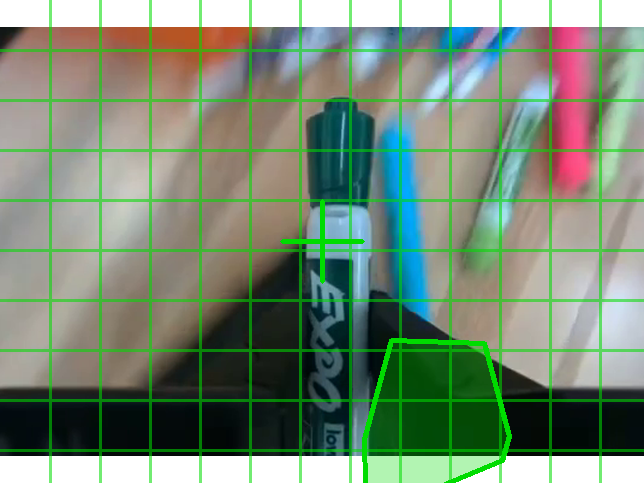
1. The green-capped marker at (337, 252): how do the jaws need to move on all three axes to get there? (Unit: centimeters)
left: 0.2, then up: 2.2, then back: 1.0
